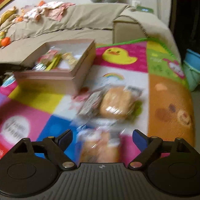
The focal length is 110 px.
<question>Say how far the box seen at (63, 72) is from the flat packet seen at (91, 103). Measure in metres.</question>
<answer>0.084 m</answer>
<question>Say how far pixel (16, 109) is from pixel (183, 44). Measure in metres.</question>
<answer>1.135 m</answer>
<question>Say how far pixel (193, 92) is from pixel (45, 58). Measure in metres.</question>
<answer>1.427 m</answer>
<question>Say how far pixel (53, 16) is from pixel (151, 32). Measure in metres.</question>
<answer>1.103 m</answer>
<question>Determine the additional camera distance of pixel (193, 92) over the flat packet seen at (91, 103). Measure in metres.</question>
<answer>0.783 m</answer>
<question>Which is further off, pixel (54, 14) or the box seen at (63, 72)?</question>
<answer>pixel (54, 14)</answer>
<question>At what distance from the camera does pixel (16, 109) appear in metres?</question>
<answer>0.242 m</answer>
